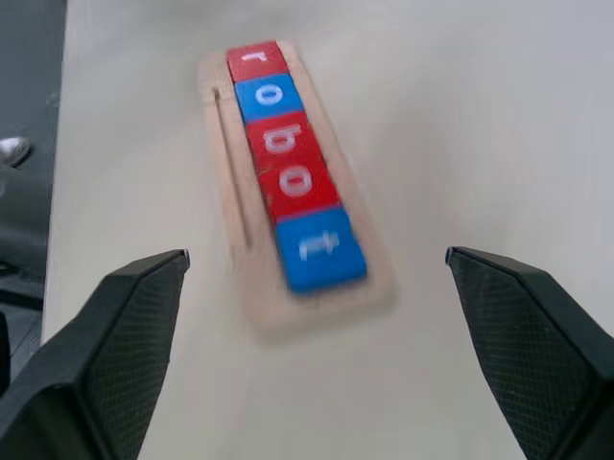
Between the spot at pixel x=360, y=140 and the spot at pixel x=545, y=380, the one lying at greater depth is the spot at pixel x=360, y=140.
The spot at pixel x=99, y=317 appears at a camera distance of 6.3 centimeters.
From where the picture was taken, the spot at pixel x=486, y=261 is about 8.5 centimeters away.
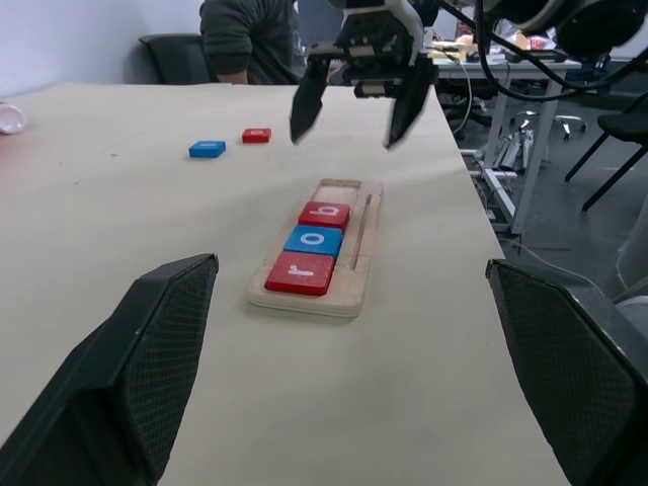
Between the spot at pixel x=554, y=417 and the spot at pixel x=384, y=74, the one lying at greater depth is the spot at pixel x=384, y=74.
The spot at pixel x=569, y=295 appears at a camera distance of 6.9 centimeters.
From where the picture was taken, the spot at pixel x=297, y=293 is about 19.4 centimeters away.
